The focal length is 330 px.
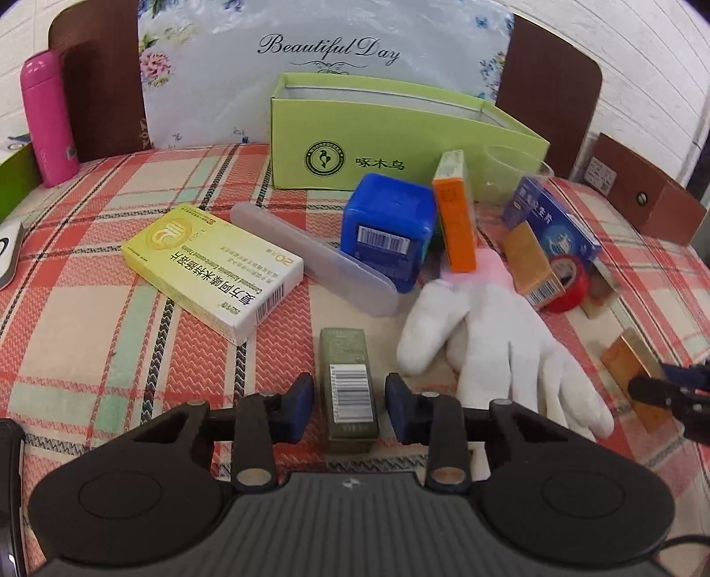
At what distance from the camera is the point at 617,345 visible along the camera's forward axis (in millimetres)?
186

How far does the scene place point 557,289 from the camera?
20.2 centimetres

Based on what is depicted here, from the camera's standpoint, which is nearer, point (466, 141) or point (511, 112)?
point (466, 141)

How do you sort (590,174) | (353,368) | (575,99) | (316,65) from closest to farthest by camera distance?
(353,368), (316,65), (575,99), (590,174)

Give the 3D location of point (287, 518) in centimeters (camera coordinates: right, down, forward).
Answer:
(-1.1, 3.8, 4.8)

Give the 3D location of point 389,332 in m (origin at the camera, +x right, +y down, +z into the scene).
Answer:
(0.024, 0.019, 0.198)

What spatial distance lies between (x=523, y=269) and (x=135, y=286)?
28.2 centimetres

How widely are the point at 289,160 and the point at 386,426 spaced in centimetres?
22.9

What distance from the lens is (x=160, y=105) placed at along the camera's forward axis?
1.051 ft

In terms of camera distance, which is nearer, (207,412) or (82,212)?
(207,412)

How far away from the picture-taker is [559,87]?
0.358 metres

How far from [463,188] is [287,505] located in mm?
192

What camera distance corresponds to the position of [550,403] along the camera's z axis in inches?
5.56

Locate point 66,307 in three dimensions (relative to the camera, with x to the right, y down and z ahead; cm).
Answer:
(-20.1, 0.5, 17.0)

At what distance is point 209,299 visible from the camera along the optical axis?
17.3 cm

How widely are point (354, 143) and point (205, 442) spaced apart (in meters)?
0.257

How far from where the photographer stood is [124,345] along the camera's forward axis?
0.163 metres

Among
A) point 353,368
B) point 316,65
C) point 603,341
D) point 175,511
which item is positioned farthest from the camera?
point 316,65

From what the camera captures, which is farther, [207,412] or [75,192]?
[75,192]

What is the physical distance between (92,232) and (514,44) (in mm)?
556

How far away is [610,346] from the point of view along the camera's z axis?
0.631ft

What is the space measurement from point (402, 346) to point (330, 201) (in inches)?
6.50

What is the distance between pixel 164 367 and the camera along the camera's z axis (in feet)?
0.525
